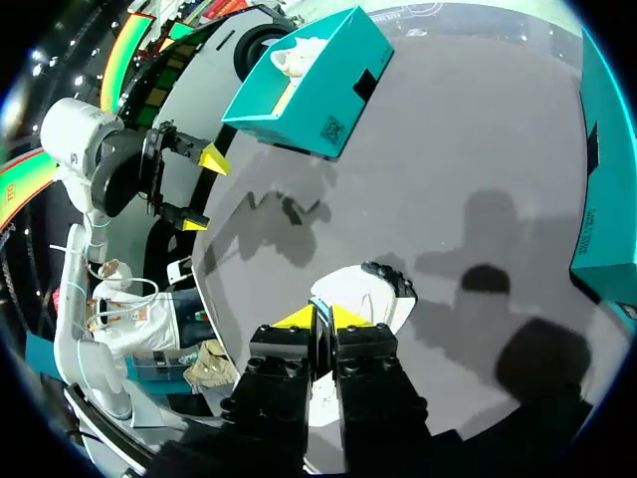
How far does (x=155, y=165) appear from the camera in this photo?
0.613ft

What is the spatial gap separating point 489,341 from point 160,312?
1.570m

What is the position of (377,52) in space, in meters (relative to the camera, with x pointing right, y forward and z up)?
(0.106, 0.295, 0.347)

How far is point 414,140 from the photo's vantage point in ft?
0.883

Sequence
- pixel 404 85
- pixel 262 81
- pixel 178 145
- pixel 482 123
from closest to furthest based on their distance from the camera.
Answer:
pixel 178 145 < pixel 482 123 < pixel 404 85 < pixel 262 81

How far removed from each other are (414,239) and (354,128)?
22.5 cm

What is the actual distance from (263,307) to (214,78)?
248.5 cm

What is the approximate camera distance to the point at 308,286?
1.158 feet

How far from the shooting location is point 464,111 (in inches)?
8.58

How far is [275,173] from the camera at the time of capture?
486 millimetres

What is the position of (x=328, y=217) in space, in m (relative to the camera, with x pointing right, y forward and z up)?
(0.009, 0.350, 0.020)

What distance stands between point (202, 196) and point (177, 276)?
1123 millimetres

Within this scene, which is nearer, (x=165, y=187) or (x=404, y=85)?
(x=404, y=85)

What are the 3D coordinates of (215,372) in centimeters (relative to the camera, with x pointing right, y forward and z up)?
(-94.1, 134.9, -125.1)

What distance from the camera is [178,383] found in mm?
1285

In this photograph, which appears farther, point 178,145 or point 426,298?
point 426,298

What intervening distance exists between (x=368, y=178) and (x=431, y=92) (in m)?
0.188

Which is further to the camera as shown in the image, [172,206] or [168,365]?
[168,365]

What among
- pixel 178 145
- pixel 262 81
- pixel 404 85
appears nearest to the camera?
pixel 178 145

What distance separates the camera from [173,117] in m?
1.593

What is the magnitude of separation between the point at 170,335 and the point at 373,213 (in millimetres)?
1513

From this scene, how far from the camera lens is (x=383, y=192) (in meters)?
0.291

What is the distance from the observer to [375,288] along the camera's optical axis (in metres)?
0.192
